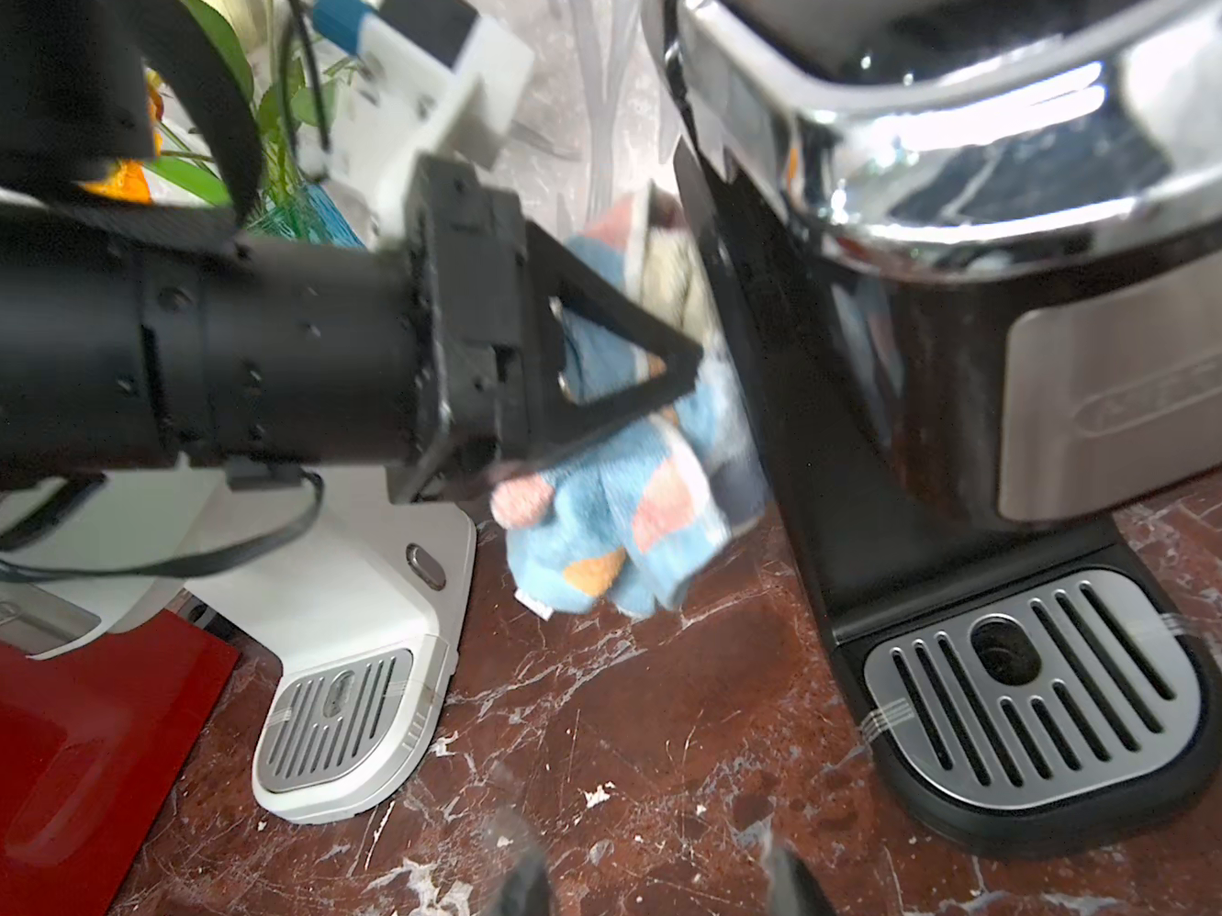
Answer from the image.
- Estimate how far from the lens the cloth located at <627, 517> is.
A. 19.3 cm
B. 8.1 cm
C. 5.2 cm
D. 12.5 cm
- A.
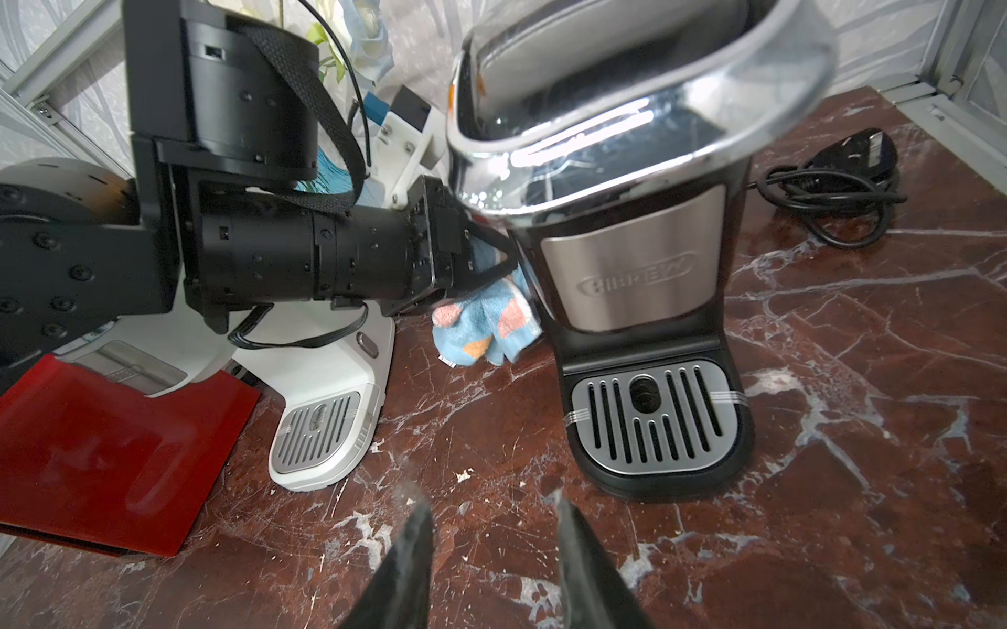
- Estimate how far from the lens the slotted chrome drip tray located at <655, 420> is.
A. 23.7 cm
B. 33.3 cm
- A.
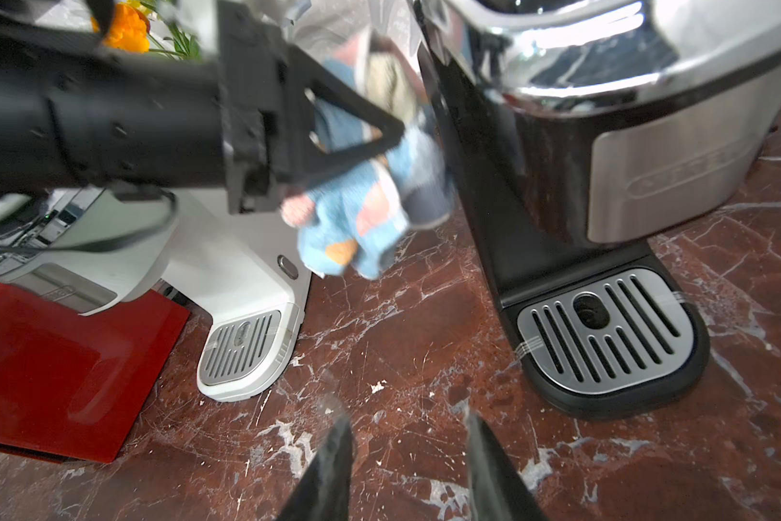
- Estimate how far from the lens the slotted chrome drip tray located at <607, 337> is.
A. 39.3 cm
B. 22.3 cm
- B.
